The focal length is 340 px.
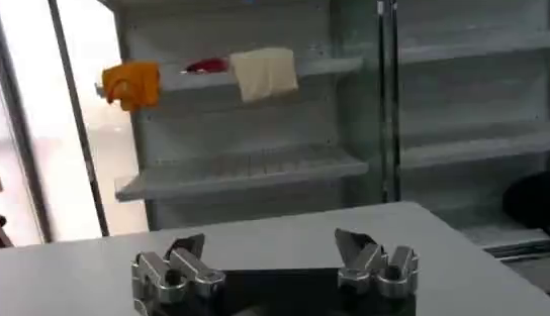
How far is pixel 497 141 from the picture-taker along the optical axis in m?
1.329

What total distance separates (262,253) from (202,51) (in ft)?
3.828

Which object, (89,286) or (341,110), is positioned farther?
(341,110)

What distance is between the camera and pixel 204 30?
1.444 metres

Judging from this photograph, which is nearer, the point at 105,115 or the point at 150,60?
the point at 150,60

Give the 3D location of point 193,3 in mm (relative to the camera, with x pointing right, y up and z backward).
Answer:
(-332, 627, -1368)

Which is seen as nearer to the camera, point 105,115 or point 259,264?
point 259,264

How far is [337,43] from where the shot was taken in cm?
141.8

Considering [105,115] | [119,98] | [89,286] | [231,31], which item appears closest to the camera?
[89,286]

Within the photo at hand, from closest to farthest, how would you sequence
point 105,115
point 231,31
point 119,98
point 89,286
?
point 89,286 < point 119,98 < point 231,31 < point 105,115

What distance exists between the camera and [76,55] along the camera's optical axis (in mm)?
1613

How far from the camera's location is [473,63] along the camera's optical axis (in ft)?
4.951

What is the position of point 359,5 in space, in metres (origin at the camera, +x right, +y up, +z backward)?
(0.279, 0.504, -1.133)

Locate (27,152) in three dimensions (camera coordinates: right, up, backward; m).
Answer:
(-1.300, 0.027, -1.701)

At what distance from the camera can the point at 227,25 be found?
1.446m

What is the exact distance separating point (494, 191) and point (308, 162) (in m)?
0.948

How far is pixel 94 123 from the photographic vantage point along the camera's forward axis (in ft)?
5.501

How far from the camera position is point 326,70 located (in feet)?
3.775

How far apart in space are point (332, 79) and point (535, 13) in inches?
36.72

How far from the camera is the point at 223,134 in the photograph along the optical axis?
1499 mm

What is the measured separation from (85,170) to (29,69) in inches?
22.19

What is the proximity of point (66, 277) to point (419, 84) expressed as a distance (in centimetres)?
148.2

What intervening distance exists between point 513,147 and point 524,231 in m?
0.327
